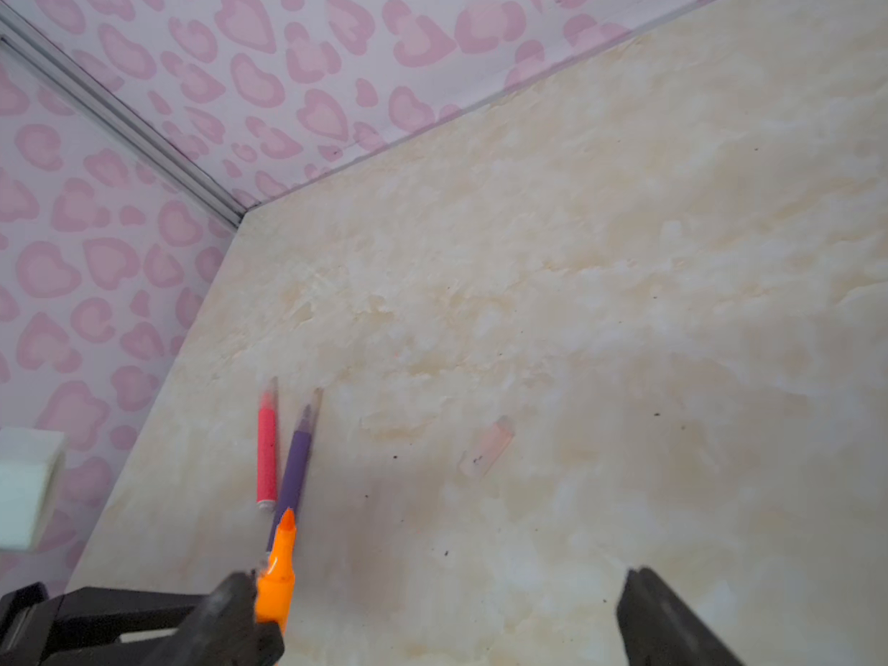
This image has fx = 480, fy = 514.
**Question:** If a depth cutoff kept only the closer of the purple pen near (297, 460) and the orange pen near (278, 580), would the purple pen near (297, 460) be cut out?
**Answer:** Yes.

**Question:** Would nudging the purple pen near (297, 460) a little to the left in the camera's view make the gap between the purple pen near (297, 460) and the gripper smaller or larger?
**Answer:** Larger.

